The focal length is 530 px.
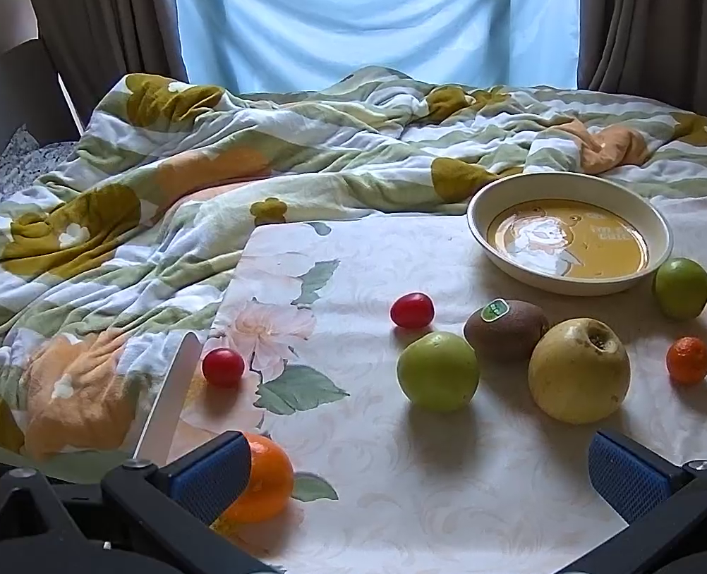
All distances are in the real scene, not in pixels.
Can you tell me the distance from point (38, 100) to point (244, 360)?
4.799 feet

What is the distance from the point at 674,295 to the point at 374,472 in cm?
27.5

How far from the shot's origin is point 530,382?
33.0 centimetres

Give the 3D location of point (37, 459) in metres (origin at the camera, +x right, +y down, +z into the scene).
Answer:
(-0.506, 0.257, 0.688)

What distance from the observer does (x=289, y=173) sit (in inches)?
41.40

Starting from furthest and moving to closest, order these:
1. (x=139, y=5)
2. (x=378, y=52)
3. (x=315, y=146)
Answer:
1. (x=378, y=52)
2. (x=139, y=5)
3. (x=315, y=146)

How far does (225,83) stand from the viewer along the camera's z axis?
1673 mm

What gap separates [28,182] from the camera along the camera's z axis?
1088mm

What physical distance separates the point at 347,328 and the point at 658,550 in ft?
1.228

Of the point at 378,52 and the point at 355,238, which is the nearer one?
the point at 355,238

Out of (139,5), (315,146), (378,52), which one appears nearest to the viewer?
(315,146)

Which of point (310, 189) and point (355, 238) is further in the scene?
point (310, 189)

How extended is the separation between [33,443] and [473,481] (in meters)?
0.691

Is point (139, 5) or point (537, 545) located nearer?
point (537, 545)

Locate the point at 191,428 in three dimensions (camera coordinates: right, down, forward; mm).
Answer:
(-121, 101, 365)

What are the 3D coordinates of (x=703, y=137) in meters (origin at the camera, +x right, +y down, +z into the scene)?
(0.834, -0.381, 1.041)

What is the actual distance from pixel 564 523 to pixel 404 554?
9.7 centimetres

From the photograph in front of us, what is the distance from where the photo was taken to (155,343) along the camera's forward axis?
28.21 inches

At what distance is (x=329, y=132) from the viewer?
1.096 meters

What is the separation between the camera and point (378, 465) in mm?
326

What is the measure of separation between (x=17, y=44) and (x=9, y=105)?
0.265 m

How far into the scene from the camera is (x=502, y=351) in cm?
35.5

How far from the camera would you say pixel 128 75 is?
1172mm
